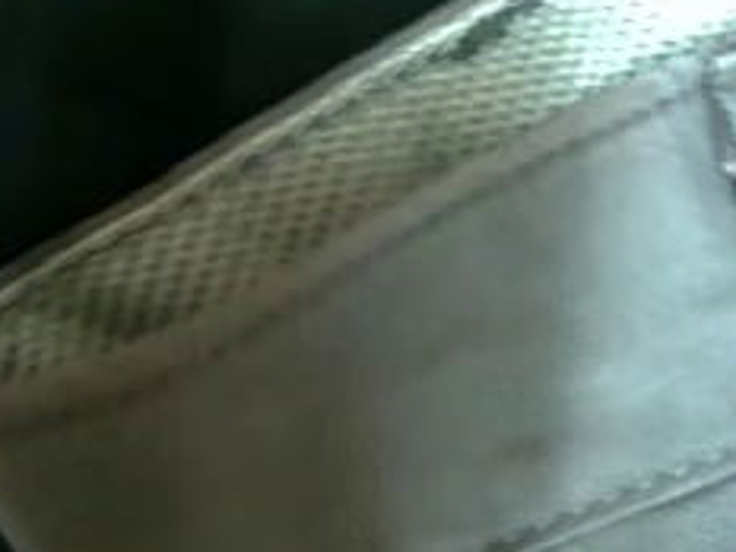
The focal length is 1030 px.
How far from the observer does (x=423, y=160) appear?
0.098 m

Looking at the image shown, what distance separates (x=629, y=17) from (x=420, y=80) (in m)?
0.021

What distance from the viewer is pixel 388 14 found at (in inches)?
3.93

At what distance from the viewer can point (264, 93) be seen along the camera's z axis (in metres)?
0.098

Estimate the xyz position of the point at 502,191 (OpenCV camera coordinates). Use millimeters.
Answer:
(12, -8, 99)

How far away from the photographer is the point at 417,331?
98mm

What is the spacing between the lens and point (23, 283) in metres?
0.092

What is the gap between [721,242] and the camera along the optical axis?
104mm

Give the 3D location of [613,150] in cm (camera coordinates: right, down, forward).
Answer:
(2.3, -1.2, 10.1)

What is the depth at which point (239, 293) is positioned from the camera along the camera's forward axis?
0.312 feet

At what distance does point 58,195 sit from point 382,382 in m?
0.035

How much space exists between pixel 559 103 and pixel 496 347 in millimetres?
24

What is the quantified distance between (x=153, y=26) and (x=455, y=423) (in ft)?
0.154

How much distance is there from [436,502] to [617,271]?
28 mm

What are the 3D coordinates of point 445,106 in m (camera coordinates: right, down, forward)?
(0.007, -0.016, 0.099)

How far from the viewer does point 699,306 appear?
0.341 feet

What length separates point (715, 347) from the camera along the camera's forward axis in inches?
4.11
